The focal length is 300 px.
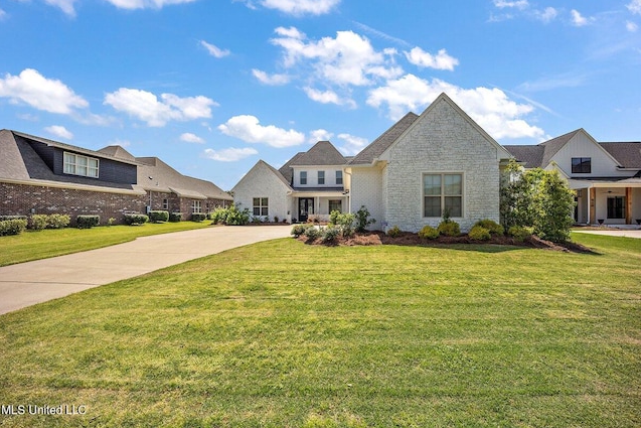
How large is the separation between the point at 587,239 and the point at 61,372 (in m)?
19.8

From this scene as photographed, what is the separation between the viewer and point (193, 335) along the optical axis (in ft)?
13.1

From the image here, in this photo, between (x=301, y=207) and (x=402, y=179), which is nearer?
(x=402, y=179)

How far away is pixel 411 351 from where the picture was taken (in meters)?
3.55

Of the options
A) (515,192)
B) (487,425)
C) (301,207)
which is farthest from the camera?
(301,207)

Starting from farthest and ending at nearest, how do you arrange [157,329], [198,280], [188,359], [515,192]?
[515,192] > [198,280] > [157,329] > [188,359]

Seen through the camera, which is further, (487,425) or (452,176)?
(452,176)

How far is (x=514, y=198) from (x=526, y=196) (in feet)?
1.47

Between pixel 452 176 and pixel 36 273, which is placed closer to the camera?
pixel 36 273

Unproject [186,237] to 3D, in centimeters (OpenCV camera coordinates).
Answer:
(-727, 126, 1624)

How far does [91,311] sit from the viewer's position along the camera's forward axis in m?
4.96

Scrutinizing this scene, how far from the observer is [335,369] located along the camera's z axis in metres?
3.20

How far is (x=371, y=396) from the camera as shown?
9.08ft

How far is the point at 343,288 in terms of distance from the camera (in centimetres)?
609

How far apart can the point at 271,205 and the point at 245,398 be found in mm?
26175

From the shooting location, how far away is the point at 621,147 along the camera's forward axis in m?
30.0

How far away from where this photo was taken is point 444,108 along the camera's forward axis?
514 inches

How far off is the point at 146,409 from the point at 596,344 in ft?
16.7

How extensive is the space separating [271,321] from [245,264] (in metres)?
4.23

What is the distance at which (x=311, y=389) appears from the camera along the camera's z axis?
9.38ft

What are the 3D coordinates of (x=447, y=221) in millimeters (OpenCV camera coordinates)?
(5411, 303, 12749)

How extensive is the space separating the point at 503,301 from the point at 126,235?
59.6ft

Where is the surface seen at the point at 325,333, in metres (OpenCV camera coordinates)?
(0.07, 1.62, 4.04)
